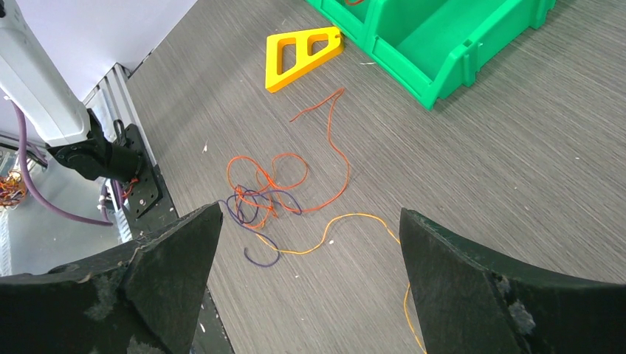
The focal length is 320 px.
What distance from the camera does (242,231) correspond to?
1.483ft

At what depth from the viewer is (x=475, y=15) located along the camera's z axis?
1.241 feet

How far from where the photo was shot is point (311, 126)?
17.55 inches

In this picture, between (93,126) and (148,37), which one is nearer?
(93,126)

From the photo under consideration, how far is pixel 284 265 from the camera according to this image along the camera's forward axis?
0.409 metres

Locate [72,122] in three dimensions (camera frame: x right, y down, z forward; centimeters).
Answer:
(-33.5, -7.7, 43.7)

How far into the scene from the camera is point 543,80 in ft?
1.076

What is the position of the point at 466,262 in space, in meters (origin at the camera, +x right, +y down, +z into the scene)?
(0.041, 0.023, 0.085)

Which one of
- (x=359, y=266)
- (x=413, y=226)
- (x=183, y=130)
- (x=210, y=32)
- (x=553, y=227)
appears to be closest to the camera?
(x=413, y=226)

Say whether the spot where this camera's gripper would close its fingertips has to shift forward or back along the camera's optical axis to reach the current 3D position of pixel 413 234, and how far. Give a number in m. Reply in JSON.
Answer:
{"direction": "back", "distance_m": 0.019}

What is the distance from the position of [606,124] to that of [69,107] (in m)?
0.618

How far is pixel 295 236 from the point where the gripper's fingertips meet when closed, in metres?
0.270

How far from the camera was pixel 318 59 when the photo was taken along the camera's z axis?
1.488ft

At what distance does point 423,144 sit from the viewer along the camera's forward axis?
14.50 inches

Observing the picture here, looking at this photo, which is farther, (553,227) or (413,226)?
(553,227)

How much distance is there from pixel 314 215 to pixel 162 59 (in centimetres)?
50.3

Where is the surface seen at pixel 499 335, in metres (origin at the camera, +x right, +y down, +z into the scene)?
(0.041, 0.035, 0.071)

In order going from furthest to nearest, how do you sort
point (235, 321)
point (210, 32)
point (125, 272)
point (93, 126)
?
point (210, 32)
point (93, 126)
point (235, 321)
point (125, 272)

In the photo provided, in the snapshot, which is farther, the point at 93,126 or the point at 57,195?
the point at 57,195

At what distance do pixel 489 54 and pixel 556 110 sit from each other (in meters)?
0.088

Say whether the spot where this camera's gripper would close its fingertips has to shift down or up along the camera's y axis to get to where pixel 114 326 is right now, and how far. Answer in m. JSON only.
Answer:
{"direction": "down", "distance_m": 0.017}

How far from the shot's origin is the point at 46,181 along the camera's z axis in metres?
0.748

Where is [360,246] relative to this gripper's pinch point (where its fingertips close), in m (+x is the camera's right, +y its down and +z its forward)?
(0.056, 0.063, 0.221)

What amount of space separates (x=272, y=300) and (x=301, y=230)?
9.5 cm

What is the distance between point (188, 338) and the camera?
11.6cm

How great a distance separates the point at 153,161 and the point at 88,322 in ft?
1.905

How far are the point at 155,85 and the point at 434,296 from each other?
69.1 centimetres
